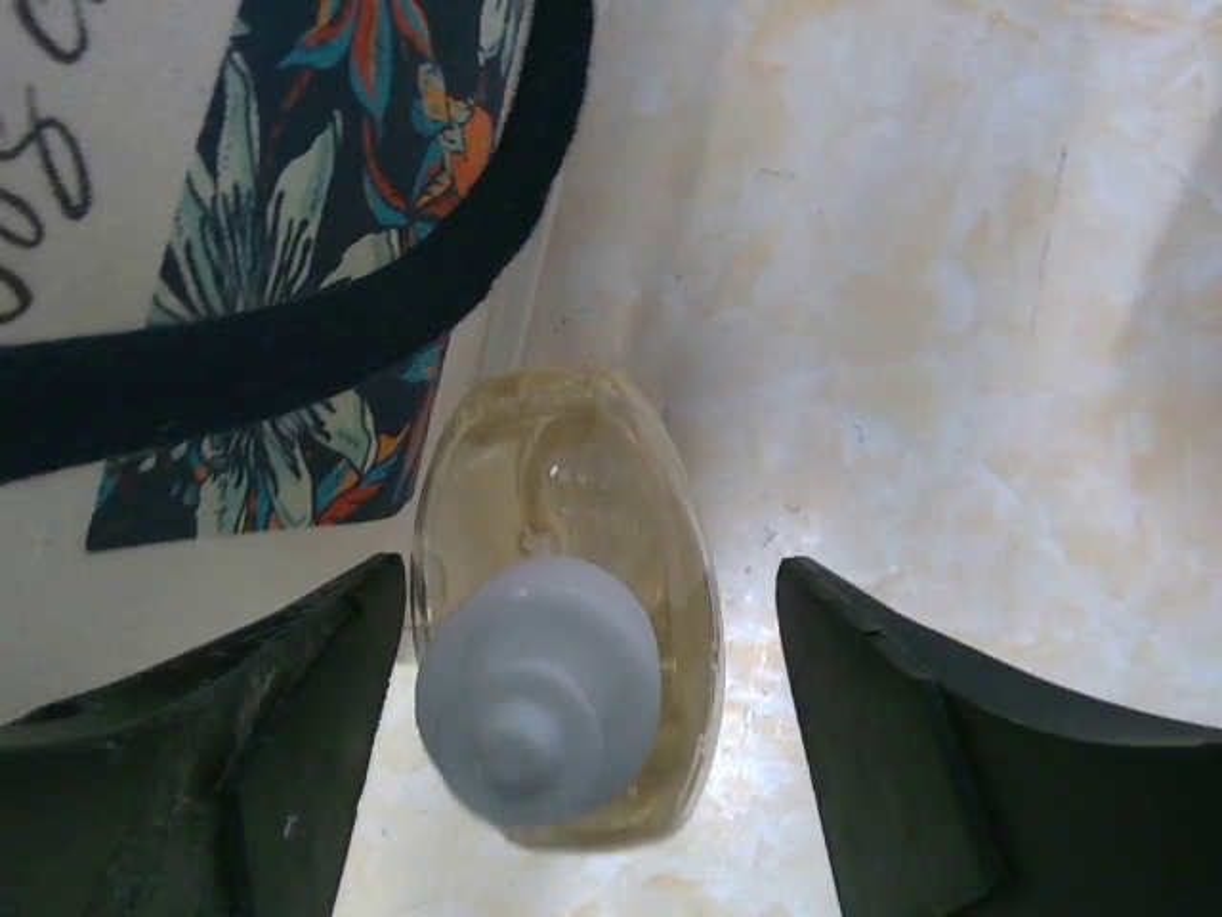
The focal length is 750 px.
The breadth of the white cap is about 2.9 cm.
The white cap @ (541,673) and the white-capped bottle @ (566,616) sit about 0.8 cm from each other.
